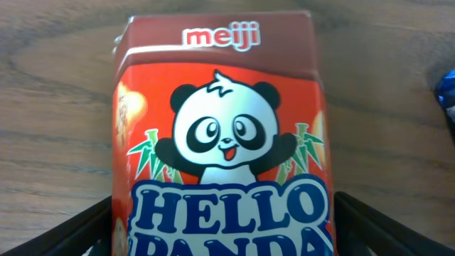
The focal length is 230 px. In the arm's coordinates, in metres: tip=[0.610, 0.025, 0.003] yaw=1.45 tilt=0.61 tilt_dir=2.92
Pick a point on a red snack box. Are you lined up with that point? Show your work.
Red snack box: at (222, 193)
Where the gripper would land if lowered straight down: (224, 211)
Gap right in the picture ~ -0.003 m
Gap up in the picture ~ 0.011 m
Picture right, in the arm's axes = (cos(yaw), sin(yaw)) = (cos(1.45), sin(1.45)) = (0.121, 0.993)
Picture up, in the arm's axes = (-sin(yaw), cos(yaw)) = (-0.993, 0.121)
Move = gap right * picture right + gap up * picture up = -0.003 * (0.121, 0.993) + 0.011 * (-0.993, 0.121) = (-0.011, -0.002) m
New position = tip + move = (0.610, 0.025) + (-0.011, -0.002) = (0.599, 0.023) m
Distance to move = sqrt((-0.011)**2 + (-0.002)**2) = 0.011 m
Lined up (within 0.02 m)? 0.011 < 0.02, so yes
